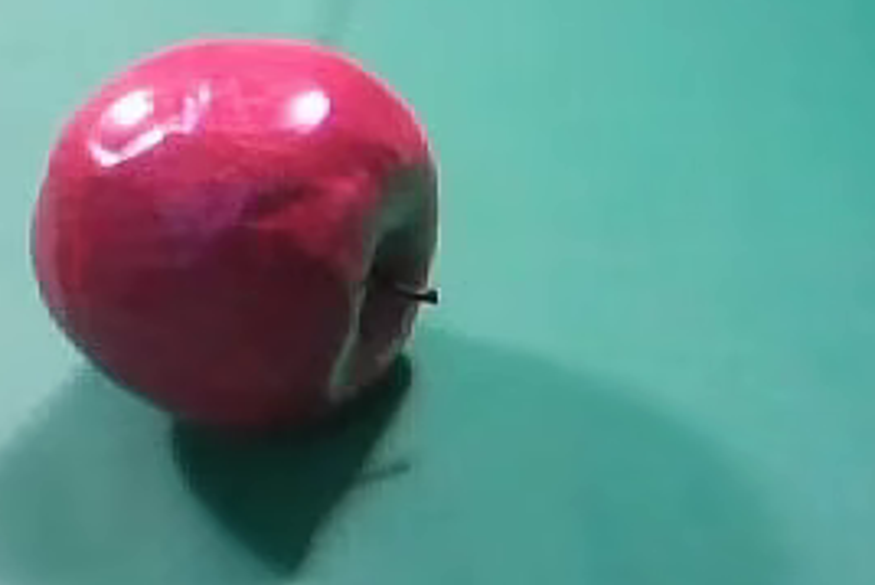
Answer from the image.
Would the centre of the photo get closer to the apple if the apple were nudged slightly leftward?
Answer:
no
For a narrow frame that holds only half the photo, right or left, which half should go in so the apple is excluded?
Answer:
right
